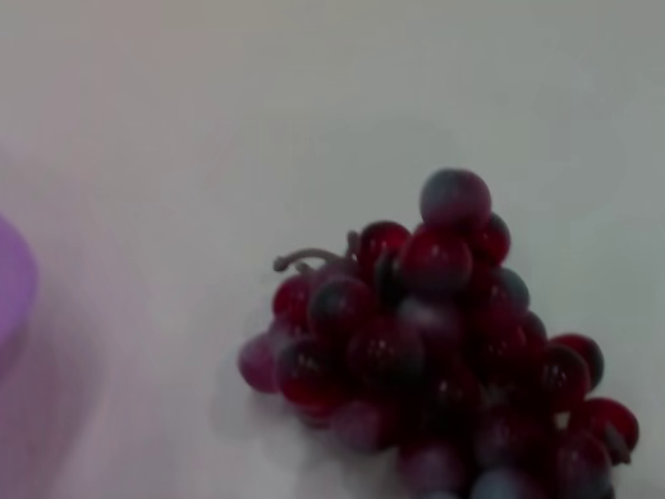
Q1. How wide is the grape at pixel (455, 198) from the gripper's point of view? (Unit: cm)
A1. ~1.8 cm.

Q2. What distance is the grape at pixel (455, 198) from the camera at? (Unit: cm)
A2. ~20.0 cm.

